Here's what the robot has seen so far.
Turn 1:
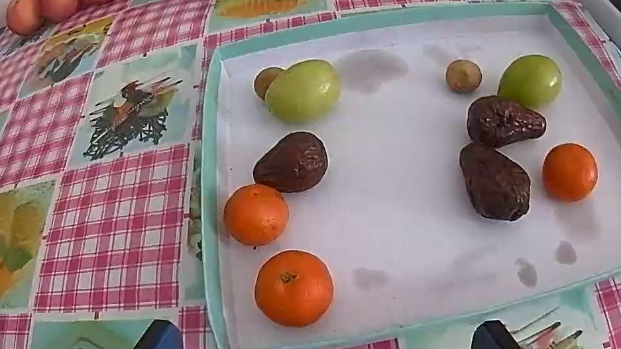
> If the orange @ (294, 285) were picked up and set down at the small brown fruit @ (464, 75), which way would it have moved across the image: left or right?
right
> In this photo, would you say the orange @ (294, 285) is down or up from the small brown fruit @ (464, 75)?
down
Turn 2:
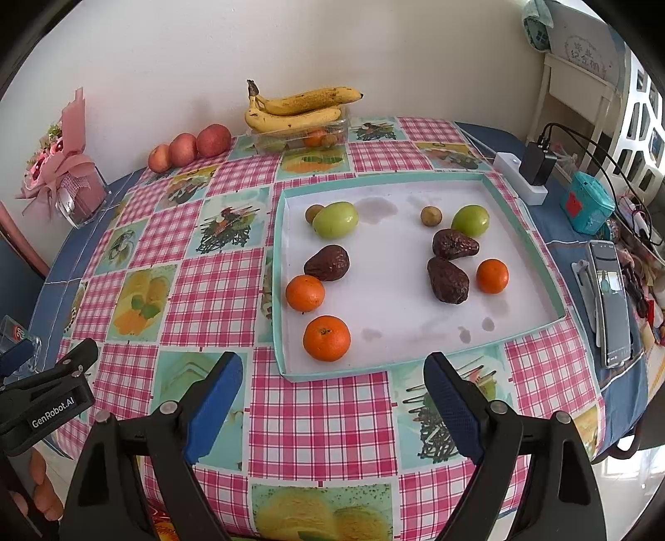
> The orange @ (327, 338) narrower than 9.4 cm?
yes
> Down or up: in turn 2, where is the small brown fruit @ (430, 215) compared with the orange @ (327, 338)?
up
